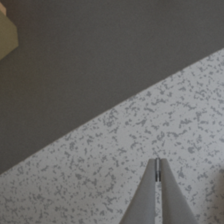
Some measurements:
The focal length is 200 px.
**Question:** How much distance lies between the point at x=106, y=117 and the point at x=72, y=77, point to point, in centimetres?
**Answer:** About 116.4 cm

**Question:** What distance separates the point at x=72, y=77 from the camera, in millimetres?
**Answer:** About 1326 mm

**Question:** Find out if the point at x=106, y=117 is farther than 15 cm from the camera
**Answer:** Yes

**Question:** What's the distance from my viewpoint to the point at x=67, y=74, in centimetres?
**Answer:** About 134.8 cm

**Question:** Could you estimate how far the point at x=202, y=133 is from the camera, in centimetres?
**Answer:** About 18.1 cm

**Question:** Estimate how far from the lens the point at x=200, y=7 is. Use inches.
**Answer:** About 47.8 in

